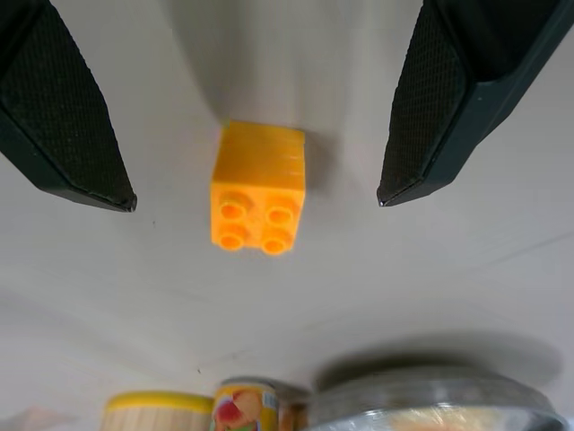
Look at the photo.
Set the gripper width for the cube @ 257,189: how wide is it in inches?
1.2 in.

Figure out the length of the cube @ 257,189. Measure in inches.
1.8 in.

